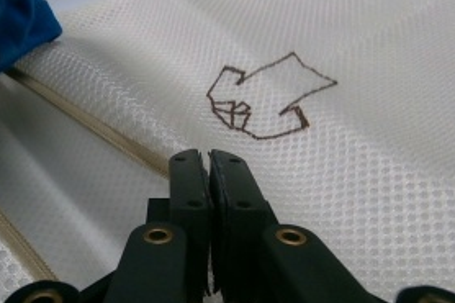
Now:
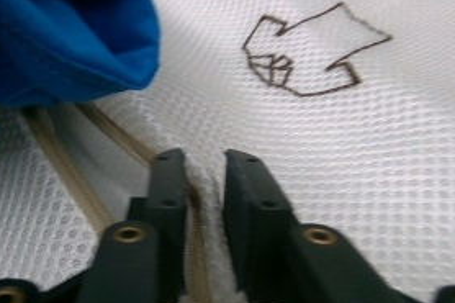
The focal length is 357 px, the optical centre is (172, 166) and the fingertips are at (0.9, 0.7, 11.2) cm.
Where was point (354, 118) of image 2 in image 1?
[303, 160]
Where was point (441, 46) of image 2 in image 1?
[379, 91]
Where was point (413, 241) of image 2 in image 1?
[362, 261]
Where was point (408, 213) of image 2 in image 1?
[358, 238]
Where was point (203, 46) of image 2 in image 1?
[172, 93]
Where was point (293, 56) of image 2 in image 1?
[251, 102]
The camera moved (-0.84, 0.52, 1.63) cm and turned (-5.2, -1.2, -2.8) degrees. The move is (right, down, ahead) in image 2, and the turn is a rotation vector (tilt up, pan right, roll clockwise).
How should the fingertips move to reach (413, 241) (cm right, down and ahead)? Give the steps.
Same point in image 1: (362, 261)
Lens distortion: small
Without the rotation = (362, 261) rotated by (5.2, 1.2, 2.8) degrees = (364, 237)
Disparity in x = 364 - 413 = -49 px
Pixels from centre = 364 - 172 = 192 px
Depth = (focal length * move right - pixels from centre * move ahead) / disparity = (357 * (-0.84) - 192 * 1.63) / (-49) = (-299.88 - 312.96) / (-49) = -612.84 / (-49) = 12.5 cm
Right of the camera = (x - centre x) * depth / focal length = (413 - 172) * 12.5 / 357 = 8.4 cm
Down from the camera = (y - centre y) * depth / focal length = (241 - 166) * 12.5 / 357 = 2.6 cm
Offset = (right, down, depth) - fingertips = (8.4, 2.6, 12.5) - (0.9, 0.7, 11.2) = (7.5, 1.9, 1.3) cm
Would the fingertips close on that exact spot? no
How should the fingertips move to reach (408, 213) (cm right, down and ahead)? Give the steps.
Same point in image 1: (358, 238)
Lens distortion: small
Without the rotation = (358, 238) rotated by (5.2, 1.2, 2.8) degrees = (362, 215)
Disparity in x = 362 - 408 = -46 px
Pixels from centre = 362 - 172 = 190 px
Depth = (focal length * move right - pixels from centre * move ahead) / disparity = (357 * (-0.84) - 190 * 1.63) / (-46) = (-299.88 - 309.7) / (-46) = -609.58 / (-46) = 13.3 cm
Right of the camera = (x - centre x) * depth / focal length = (408 - 172) * 13.3 / 357 = 8.8 cm
Down from the camera = (y - centre y) * depth / focal length = (213 - 166) * 13.3 / 357 = 1.8 cm
Offset = (right, down, depth) - fingertips = (8.8, 1.8, 13.3) - (0.9, 0.7, 11.2) = (7.9, 1.1, 2.1) cm
Would the fingertips close on that exact spot? no
